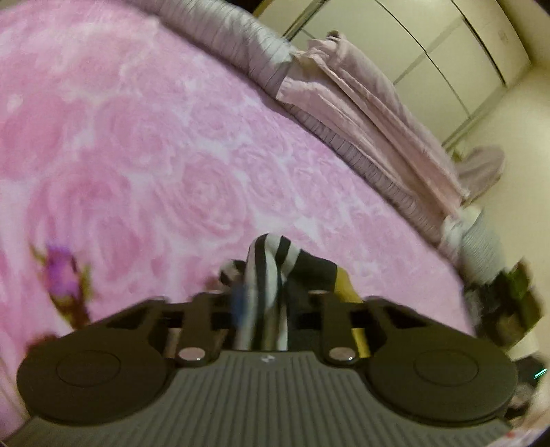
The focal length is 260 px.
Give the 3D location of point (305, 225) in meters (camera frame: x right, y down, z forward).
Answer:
(0.053, 0.007, 0.350)

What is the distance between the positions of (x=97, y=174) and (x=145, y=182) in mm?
46

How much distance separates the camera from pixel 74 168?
16.0 centimetres

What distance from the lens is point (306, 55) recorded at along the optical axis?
0.529 meters

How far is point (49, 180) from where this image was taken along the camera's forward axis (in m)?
0.137

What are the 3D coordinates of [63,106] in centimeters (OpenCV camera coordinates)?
(-20.6, -11.5, 17.8)

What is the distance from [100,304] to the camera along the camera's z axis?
0.123 m

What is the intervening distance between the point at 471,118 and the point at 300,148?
2440 mm

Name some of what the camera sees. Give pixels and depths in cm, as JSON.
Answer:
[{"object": "loosely creased light pink sheet", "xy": [371, 113], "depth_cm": 59.5}, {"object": "crumpled pale lilac quilted cover", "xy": [240, 37], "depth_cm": 51.5}]

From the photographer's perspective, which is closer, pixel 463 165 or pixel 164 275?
pixel 164 275

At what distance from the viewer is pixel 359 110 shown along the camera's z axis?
596mm

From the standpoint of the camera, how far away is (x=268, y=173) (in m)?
0.374

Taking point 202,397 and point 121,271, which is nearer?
point 202,397

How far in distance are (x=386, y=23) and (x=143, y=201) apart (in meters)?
2.211

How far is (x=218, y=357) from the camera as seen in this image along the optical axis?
0.061 m

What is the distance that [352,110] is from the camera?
0.592 metres

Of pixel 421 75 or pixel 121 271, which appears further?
pixel 421 75

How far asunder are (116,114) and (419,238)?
0.922 meters
